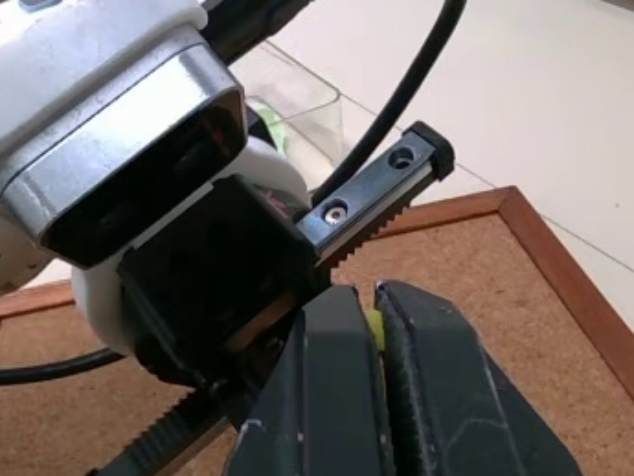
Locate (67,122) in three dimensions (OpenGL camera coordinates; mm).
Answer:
(-39, 18, -111)

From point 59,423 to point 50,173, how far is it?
221 mm

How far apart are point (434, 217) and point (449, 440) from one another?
0.328m

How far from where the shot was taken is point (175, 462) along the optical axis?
0.176 m

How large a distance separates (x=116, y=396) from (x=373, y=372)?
0.853ft

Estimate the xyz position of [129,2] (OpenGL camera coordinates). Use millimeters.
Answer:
(-30, 37, -113)

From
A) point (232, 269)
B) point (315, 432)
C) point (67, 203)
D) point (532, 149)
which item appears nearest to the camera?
point (315, 432)

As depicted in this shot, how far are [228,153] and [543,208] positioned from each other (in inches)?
11.72

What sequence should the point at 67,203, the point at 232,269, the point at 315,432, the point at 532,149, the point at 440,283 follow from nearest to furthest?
the point at 315,432 → the point at 67,203 → the point at 232,269 → the point at 440,283 → the point at 532,149

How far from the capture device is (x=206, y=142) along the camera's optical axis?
0.402 feet

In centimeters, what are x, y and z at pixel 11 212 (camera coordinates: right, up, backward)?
(-4.8, 0.4, -11.1)

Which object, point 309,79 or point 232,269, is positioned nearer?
point 232,269

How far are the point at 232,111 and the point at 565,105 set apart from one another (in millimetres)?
406

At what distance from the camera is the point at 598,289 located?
0.333 metres

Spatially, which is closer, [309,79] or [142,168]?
[142,168]

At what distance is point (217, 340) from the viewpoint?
155mm

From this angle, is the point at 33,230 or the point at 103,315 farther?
the point at 103,315

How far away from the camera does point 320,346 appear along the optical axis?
0.075m

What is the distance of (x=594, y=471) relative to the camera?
26.3 centimetres

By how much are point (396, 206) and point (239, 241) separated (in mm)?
39

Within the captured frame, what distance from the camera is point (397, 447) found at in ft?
0.233

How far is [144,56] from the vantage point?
0.114m

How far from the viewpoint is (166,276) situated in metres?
0.147
